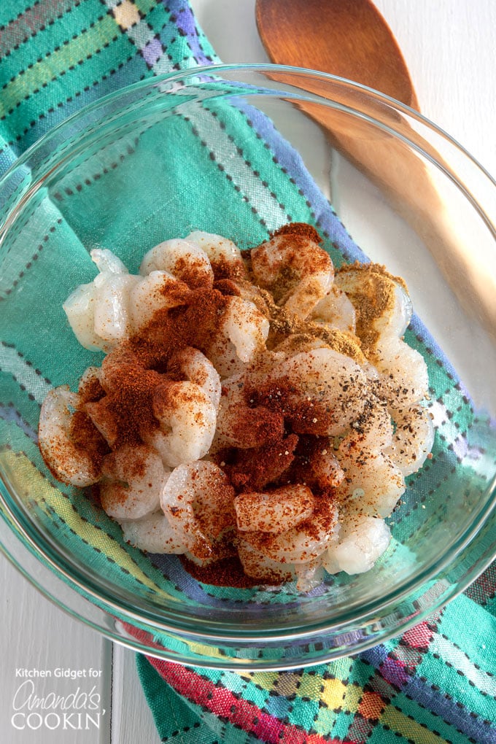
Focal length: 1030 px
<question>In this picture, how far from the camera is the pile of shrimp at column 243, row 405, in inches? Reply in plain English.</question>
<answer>It's 17 in away.</answer>
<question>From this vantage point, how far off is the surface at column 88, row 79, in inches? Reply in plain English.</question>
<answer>The camera is 20 in from the surface at column 88, row 79.</answer>
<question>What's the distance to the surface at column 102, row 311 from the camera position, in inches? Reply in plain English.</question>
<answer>Close to 17 in.</answer>
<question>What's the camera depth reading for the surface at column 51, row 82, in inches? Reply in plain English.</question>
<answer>About 20 in from the camera.</answer>
